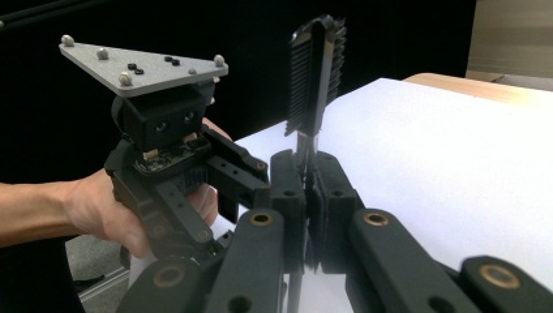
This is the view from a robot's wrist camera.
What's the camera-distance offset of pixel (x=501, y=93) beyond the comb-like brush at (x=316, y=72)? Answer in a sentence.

How much farther pixel (x=501, y=93) is than the comb-like brush at (x=316, y=72) from the camera: 357 millimetres.

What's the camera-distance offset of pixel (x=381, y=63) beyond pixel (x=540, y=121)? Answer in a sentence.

How much farther pixel (x=381, y=63) is than pixel (x=540, y=121) from the camera: 1065 millimetres.

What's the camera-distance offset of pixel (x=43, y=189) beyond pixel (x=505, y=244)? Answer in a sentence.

How much farther pixel (x=43, y=189) is than pixel (x=505, y=244) from the camera: 38 millimetres.

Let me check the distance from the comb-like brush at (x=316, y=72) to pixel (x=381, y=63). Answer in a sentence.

The actual distance between the comb-like brush at (x=316, y=72) and pixel (x=381, y=63) is close to 1466 millimetres.

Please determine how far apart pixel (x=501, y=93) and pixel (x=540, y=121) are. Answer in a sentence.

Pixel (x=501, y=93) and pixel (x=540, y=121) sit about 139 millimetres from each other.

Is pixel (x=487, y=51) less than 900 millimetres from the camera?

no

